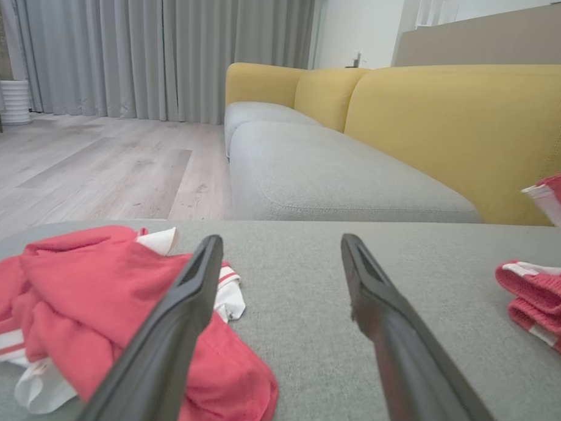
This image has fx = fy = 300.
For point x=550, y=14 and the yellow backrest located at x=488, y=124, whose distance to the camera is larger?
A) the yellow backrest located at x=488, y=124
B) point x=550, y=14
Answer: B
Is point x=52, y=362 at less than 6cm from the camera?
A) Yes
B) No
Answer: B
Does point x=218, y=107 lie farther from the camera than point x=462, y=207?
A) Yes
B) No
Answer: A
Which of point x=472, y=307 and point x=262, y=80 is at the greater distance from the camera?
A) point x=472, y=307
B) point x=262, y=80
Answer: B
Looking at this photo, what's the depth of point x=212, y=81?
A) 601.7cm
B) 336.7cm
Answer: B
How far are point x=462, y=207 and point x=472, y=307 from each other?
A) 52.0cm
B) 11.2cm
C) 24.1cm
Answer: A
